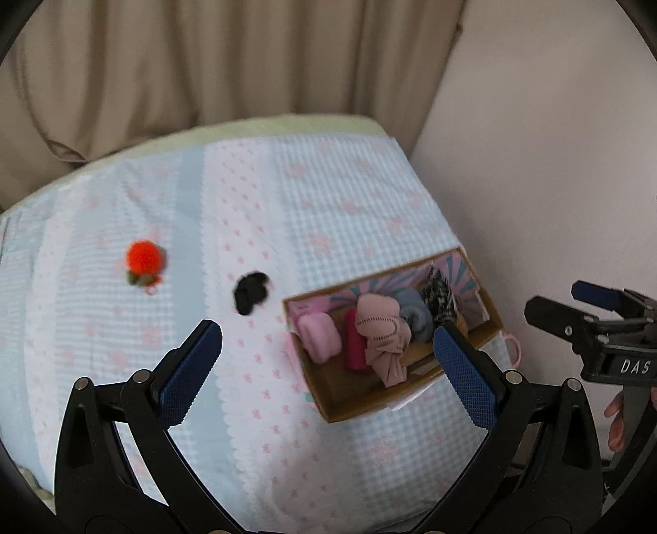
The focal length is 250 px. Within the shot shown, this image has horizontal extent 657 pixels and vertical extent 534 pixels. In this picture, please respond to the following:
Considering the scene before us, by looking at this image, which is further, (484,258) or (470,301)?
(484,258)

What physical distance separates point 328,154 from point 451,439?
26.33 inches

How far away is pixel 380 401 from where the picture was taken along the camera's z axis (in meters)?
0.25

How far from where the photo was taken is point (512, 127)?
0.41 m

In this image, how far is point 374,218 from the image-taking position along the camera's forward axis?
0.51m

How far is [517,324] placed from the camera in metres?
0.50

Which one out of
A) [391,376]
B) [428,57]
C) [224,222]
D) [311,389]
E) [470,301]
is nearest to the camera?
[311,389]

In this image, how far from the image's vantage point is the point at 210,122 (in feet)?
2.14

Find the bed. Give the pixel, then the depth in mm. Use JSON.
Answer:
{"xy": [329, 197], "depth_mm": 520}

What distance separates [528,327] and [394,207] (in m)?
0.46

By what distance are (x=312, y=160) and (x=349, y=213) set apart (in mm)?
175

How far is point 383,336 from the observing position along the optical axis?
32.6cm

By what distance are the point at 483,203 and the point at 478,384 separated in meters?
0.66

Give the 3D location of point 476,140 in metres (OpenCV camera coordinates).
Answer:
(0.407, -0.317, 0.540)

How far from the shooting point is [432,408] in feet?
1.12

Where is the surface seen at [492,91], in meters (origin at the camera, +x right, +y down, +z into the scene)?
(0.421, -0.419, 0.428)

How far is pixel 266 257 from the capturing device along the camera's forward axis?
0.44 metres

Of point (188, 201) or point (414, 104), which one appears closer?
point (188, 201)
